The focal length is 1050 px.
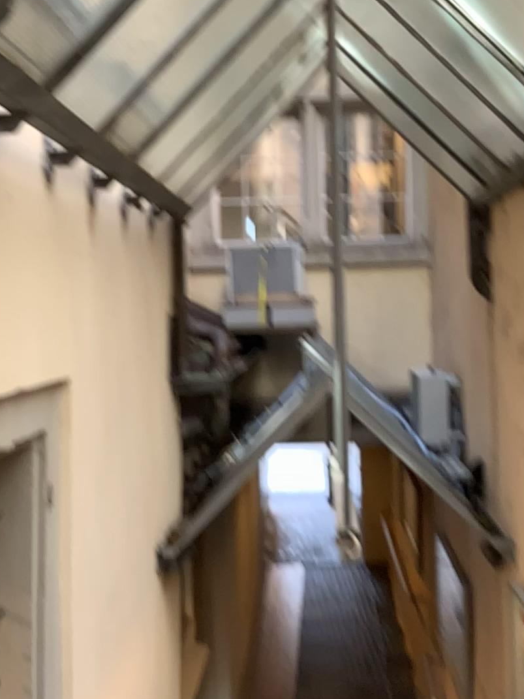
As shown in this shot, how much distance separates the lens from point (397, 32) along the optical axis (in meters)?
4.03

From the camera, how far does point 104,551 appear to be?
4.22m

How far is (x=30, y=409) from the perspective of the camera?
348cm

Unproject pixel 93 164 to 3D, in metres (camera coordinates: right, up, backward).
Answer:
(-0.58, 0.64, -3.66)

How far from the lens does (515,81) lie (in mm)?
3341

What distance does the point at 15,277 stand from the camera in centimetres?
303

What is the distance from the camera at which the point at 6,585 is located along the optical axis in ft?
11.6

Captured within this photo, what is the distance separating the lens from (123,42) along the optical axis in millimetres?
2942

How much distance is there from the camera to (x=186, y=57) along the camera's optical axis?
11.4 feet

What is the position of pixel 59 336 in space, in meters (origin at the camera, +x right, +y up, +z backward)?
(-0.67, 0.04, -3.51)

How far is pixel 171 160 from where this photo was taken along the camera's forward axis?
4.32 meters
